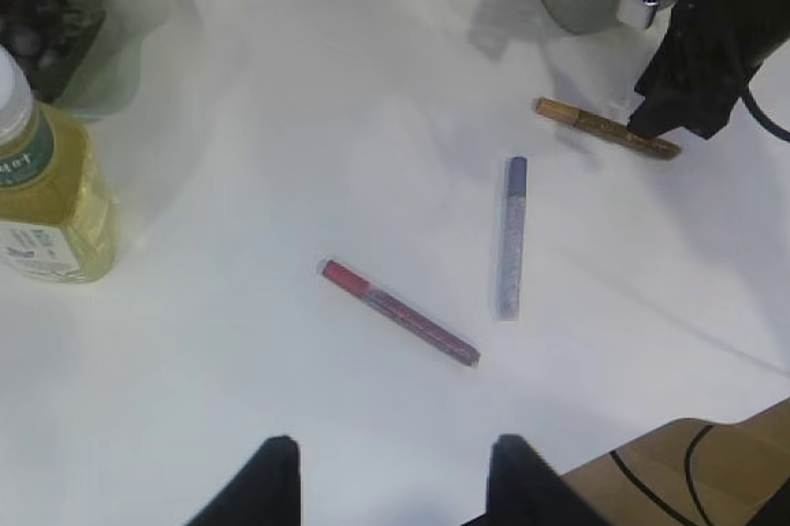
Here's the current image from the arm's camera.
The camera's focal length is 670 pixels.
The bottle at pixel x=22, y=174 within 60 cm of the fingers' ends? Yes
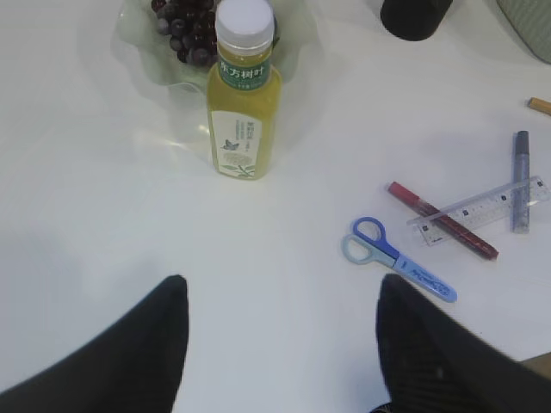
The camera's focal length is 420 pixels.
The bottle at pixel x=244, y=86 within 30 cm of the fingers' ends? Yes
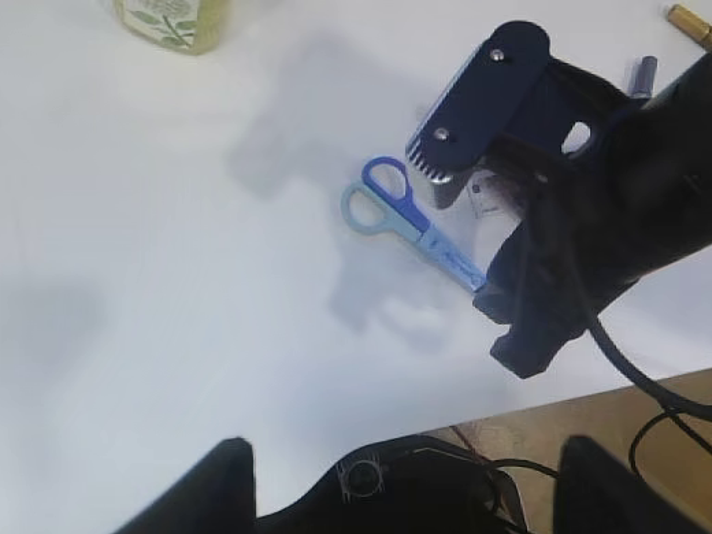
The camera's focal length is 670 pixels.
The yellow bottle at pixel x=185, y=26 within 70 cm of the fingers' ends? Yes
